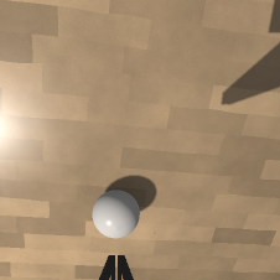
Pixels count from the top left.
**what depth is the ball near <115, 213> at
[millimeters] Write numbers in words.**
Two hundred ten millimetres

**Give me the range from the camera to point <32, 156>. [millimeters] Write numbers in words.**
Two hundred twenty-six millimetres

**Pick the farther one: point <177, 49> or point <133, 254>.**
Point <133, 254>

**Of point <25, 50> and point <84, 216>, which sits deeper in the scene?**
Point <84, 216>

